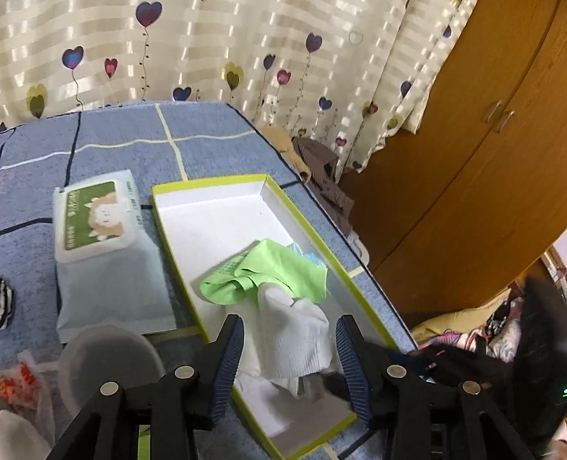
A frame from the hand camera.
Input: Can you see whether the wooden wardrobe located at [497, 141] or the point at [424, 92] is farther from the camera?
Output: point at [424, 92]
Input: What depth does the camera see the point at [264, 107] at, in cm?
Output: 71.2
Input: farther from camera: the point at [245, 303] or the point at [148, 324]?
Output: point at [245, 303]
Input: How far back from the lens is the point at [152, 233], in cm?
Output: 24.8
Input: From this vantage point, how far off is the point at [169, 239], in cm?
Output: 25.1
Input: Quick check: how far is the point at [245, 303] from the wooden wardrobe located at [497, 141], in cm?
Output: 88.8
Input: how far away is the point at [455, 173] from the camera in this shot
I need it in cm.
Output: 74.4
